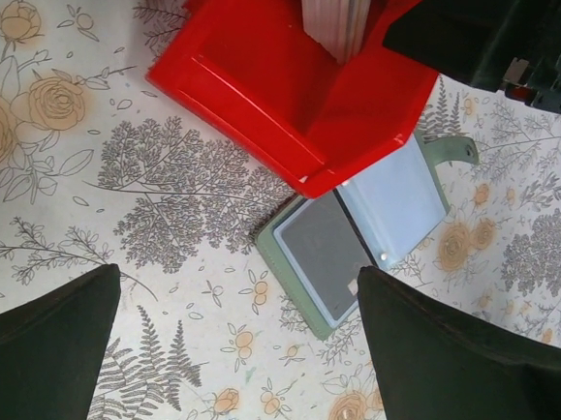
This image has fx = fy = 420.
Seen from the camera, of the point at (293, 366) and the point at (439, 169) the further one is the point at (439, 169).
Between the point at (293, 366) and the point at (395, 14), the distance is 24 cm.
The front-to-back separation from the point at (453, 405) back to the point at (360, 249) is 22 cm.
From where the picture was taken, the point at (187, 352) is about 26 cm away.
From the lens, the point at (395, 14) is about 26 cm away.
